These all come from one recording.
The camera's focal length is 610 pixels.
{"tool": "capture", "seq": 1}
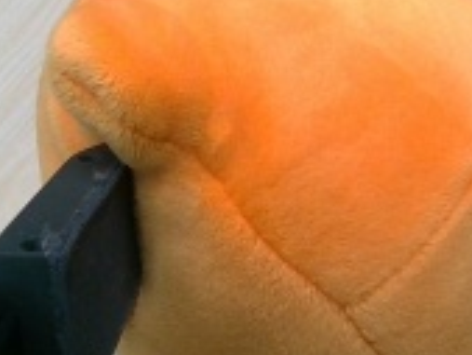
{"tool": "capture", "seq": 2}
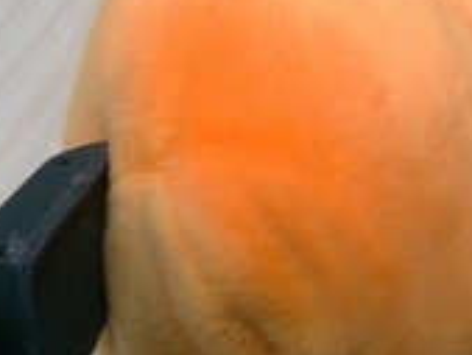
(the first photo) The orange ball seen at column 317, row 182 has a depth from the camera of 3 in.
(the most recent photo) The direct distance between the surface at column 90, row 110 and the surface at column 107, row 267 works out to 1 in.
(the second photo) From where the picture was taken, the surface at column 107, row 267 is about 3 in away.
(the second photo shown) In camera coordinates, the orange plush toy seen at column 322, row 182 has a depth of 3 in.
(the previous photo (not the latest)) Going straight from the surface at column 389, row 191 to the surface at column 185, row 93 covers 1 in.
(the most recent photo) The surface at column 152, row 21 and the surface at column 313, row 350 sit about 2 in from each other.
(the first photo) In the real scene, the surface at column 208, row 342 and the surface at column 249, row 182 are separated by 1 in, point to point.
